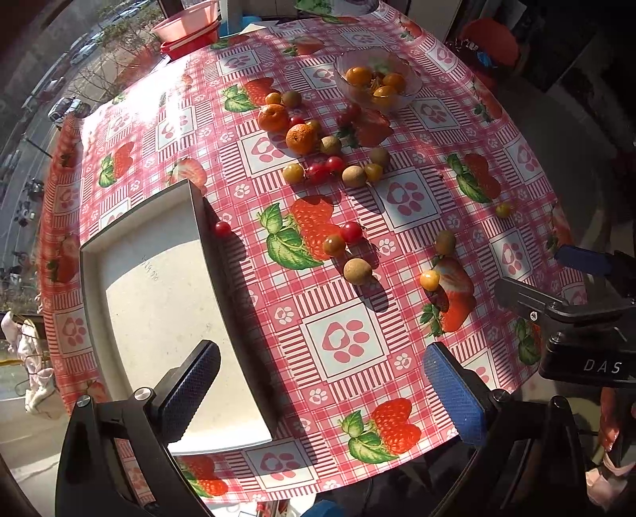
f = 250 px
Prompt: Edge to edge, how wide is the round tan fruit located at (358, 271)? Reply in plain English.
Response: A grasp on the round tan fruit located at (358, 271) requires a jaw opening of about 2.7 cm.

